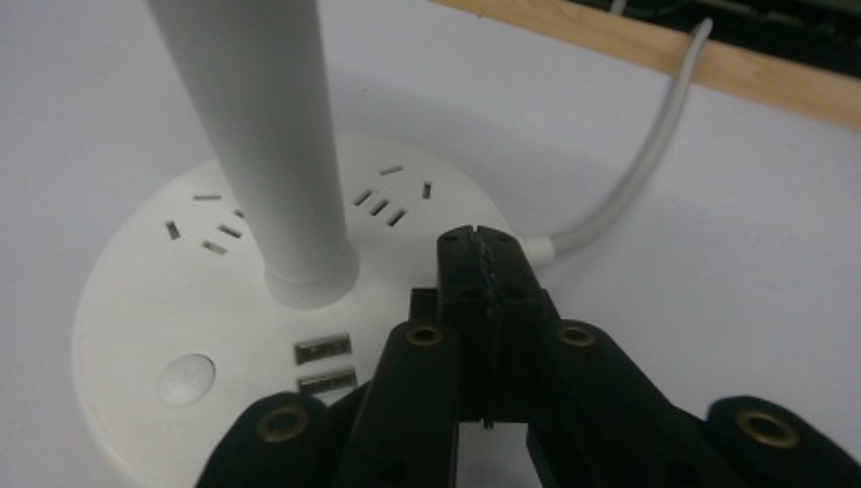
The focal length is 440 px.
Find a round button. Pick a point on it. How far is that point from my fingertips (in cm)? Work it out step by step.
Where the fingertips would meet: at (464, 277), depth ≈ 11.2 cm
Round button: at (185, 377), depth ≈ 9.8 cm
Ahead = object depth - fingertip depth = 9.8 - 11.2 = -1.4 cm
Right of the fingertips ≈ -6.3 cm
Down from the fingertips ≈ 2.1 cm
Straight-line distance = √(ahead² + right² + down²) = √((-1.4)² + (-6.3)² + 2.1²) = 6.8 cm
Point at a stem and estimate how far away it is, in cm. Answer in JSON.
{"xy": [265, 131], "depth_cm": 7.0}
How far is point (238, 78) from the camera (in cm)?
6.3
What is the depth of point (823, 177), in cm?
19.3
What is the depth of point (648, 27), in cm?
30.3
